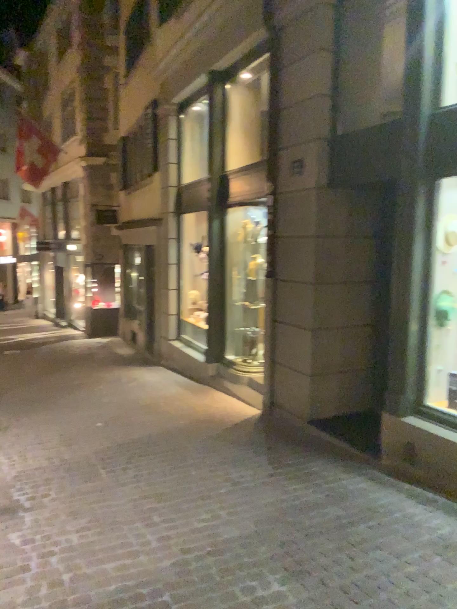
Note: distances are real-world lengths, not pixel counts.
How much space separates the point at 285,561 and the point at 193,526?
0.70m

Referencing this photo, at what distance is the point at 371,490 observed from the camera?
12.2 feet

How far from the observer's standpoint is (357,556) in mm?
2842

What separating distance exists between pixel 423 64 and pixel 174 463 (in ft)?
12.4

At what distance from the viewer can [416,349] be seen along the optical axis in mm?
4027

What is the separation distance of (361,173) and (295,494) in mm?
2831

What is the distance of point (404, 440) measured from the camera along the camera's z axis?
405cm

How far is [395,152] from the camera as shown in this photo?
4195mm

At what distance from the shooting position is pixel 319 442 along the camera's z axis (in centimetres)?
476

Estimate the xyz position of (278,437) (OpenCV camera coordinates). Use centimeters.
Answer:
(50, 137, 493)

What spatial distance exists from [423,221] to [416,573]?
95.9 inches

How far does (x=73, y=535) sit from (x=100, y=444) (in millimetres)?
1768

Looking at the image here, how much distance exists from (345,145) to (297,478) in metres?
3.06

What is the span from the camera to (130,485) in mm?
3924

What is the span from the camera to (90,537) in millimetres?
3113

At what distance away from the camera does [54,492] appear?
3.83 meters

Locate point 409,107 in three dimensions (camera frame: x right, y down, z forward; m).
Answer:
(1.43, -1.50, 3.98)

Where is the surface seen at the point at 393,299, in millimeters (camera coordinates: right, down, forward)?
(1340, 16, 4102)
